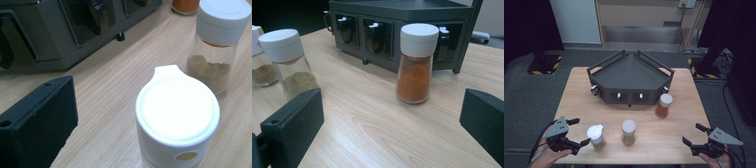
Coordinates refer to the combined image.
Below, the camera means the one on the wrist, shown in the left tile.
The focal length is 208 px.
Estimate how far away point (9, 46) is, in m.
0.28
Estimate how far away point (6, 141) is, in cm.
5.6
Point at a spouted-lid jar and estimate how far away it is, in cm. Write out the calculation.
Pixel: (177, 133)
Edges: (137, 124), (218, 124)
Span in pixels = 218 - 137 = 81 px
Real span: about 6.2 cm
Depth = focal length * real span / span in pixels = 208 * 6.2 / 81 = 15.9 cm
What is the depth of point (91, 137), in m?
0.28
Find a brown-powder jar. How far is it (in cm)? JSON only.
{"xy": [215, 41], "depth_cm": 24.8}
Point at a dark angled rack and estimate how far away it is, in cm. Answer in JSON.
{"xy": [37, 8], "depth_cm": 26.2}
